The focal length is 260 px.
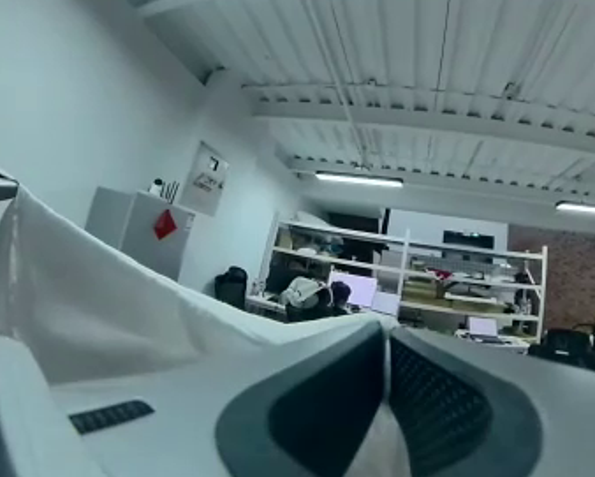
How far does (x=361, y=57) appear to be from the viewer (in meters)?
1.682

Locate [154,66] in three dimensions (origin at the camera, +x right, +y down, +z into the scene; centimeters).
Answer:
(-123.8, -128.9, 187.7)

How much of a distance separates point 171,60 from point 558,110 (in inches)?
130.54

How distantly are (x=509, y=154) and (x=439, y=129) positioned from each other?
1.102m

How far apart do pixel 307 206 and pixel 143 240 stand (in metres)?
3.451

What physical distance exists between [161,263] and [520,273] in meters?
4.095

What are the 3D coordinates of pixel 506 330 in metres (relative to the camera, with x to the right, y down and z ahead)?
(2.760, 1.418, 2.894)

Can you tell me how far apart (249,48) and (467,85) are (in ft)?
6.057

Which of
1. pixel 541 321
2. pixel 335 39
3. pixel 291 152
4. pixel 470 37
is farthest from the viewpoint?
pixel 291 152

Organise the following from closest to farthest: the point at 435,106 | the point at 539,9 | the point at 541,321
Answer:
the point at 539,9, the point at 435,106, the point at 541,321

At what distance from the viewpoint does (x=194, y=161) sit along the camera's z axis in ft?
7.600

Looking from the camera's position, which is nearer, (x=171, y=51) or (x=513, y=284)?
(x=171, y=51)

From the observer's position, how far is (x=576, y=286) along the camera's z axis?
3.160m

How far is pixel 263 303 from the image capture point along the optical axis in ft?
11.202

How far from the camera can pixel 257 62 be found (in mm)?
2133

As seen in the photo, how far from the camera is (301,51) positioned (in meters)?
1.840

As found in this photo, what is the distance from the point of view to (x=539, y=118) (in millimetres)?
1485

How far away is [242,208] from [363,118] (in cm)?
167.3

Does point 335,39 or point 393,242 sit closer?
point 335,39

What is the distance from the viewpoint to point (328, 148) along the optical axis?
3528 millimetres

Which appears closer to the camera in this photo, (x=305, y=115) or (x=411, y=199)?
(x=305, y=115)

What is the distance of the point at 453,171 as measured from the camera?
10.056ft

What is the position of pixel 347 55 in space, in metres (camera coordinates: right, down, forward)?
(0.305, -1.388, 1.717)
